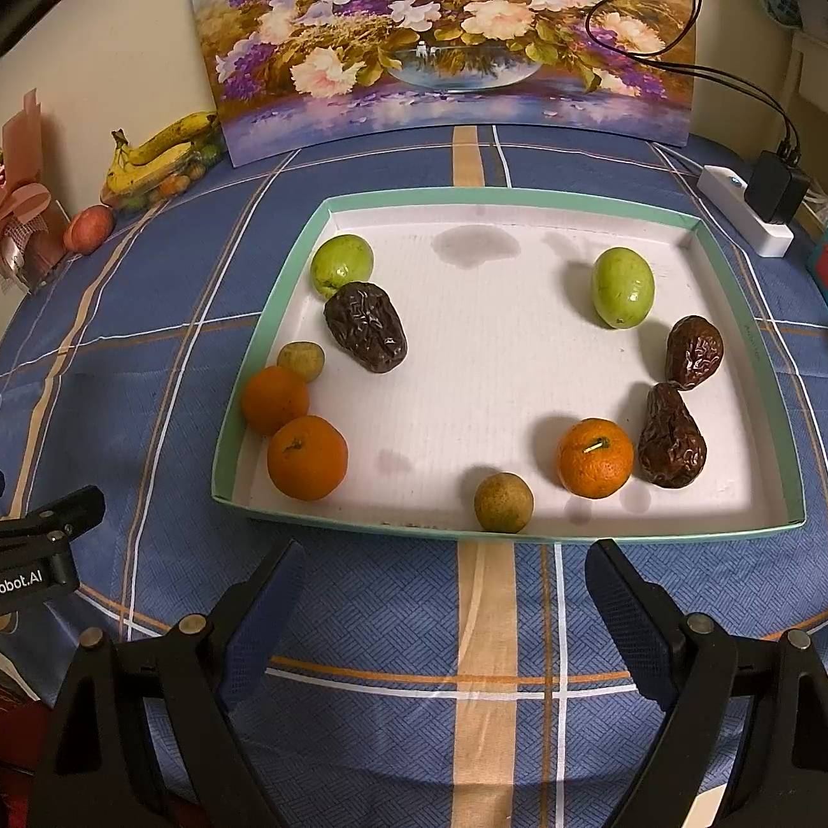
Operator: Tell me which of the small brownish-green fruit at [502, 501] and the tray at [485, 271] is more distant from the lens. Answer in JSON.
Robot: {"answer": "tray"}
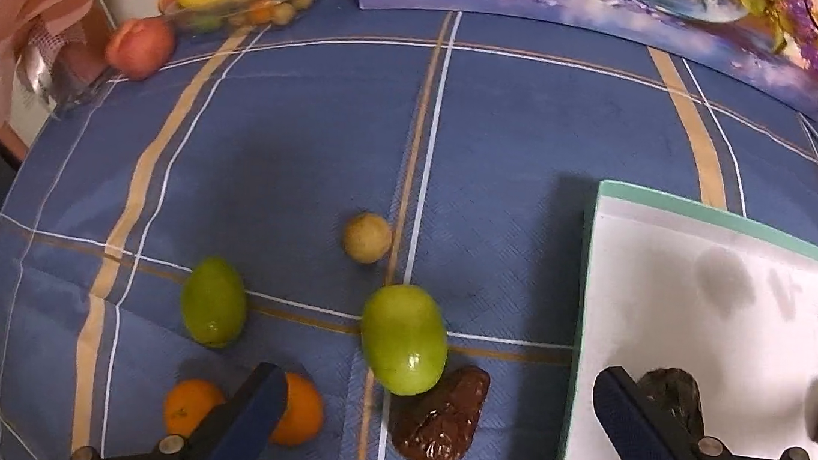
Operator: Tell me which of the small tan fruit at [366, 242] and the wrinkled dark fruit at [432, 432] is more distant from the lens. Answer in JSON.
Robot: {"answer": "small tan fruit"}
